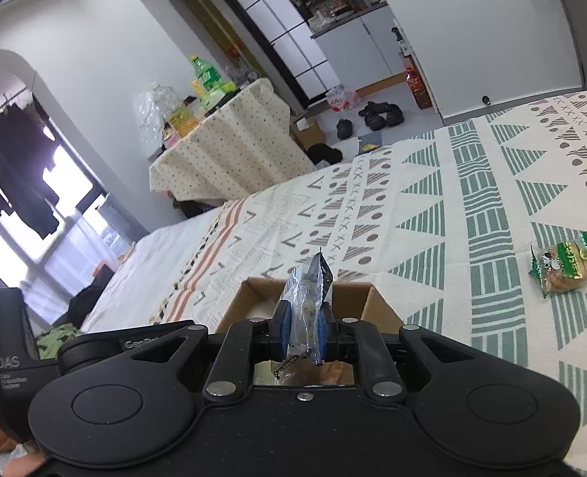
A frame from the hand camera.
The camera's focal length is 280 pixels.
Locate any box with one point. column 256, row 296
